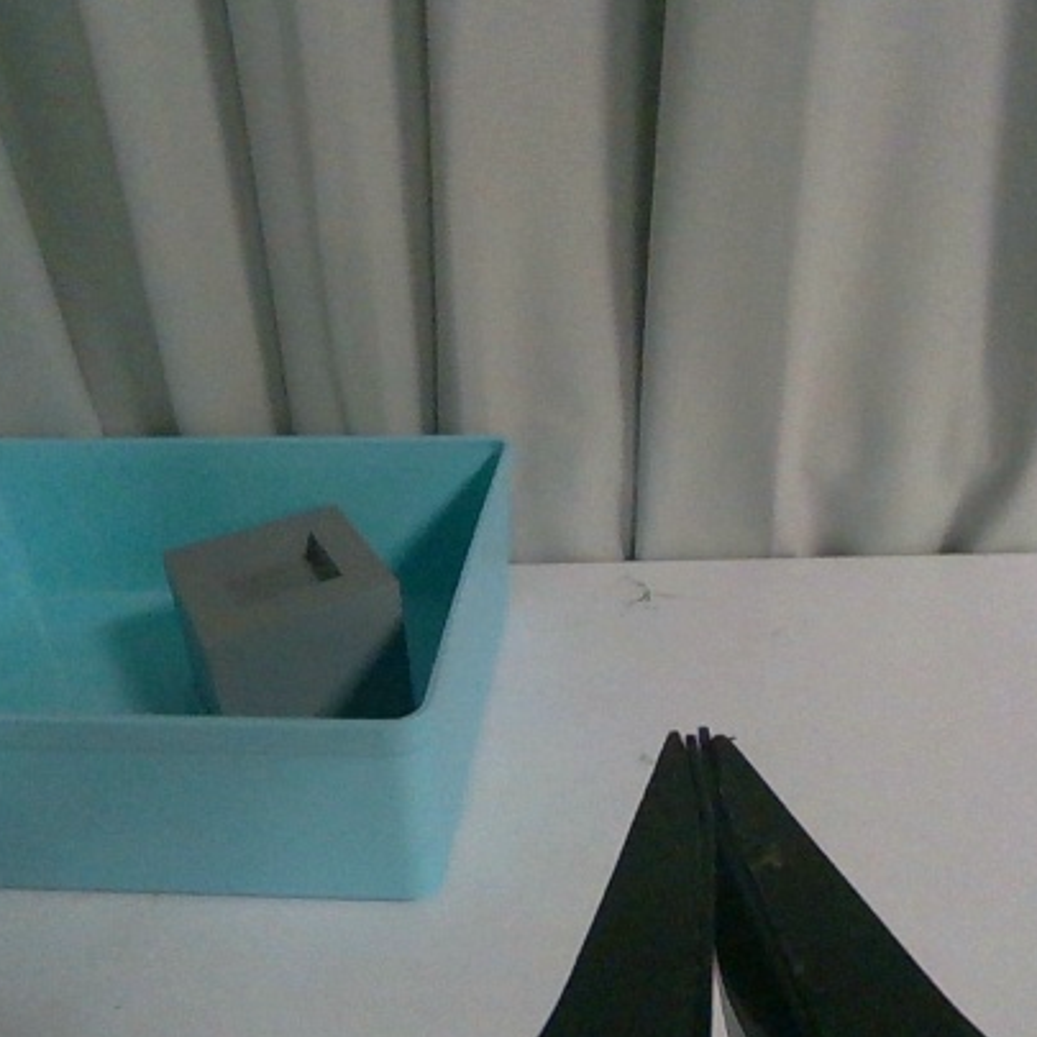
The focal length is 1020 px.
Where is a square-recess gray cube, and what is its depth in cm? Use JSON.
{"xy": [293, 605], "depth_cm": 46.0}
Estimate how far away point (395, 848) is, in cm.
39.9
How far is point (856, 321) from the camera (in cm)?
56.0
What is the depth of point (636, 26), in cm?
48.2
